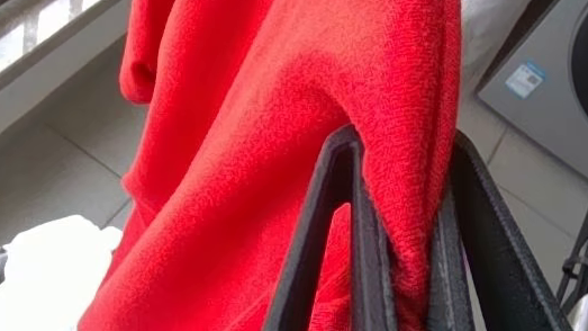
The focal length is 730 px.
camera-to-spot at pixel (3, 154) distance: 1.43 m
camera-to-spot at pixel (98, 197) distance: 1.47 m
camera-to-spot at pixel (34, 29) distance: 1.30 m
camera-to-spot at pixel (72, 104) distance: 1.55 m
camera-to-spot at pixel (35, 310) distance: 0.98 m
distance between the spot at pixel (98, 197) and the spot at pixel (34, 29): 0.35 m
